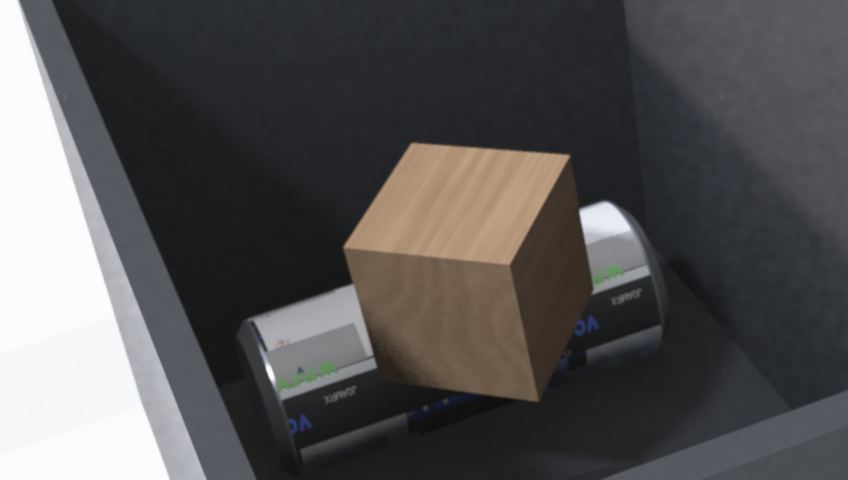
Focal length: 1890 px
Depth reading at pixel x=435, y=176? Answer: Approximately 55.4 cm
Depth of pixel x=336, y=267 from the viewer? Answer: Approximately 64.8 cm
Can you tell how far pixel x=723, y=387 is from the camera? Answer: Approximately 61.6 cm
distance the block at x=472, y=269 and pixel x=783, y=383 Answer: Approximately 13.5 cm
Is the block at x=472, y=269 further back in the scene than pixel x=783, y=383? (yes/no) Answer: No
